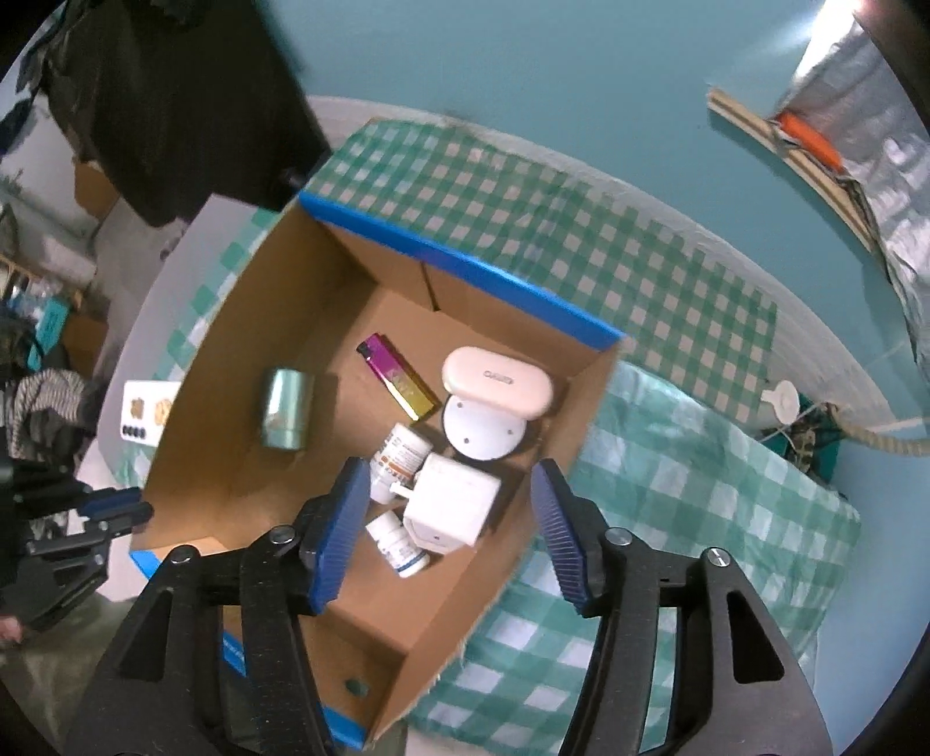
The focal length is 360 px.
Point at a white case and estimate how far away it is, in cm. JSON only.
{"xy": [497, 380], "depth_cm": 22.7}
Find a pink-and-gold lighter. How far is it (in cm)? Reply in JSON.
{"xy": [397, 383], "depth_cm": 27.7}
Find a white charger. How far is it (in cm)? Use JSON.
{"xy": [453, 506], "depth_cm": 21.8}
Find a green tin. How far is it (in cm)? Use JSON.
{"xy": [283, 407], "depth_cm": 25.4}
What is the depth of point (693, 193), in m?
0.53
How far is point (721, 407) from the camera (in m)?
0.57
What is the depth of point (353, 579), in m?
0.26
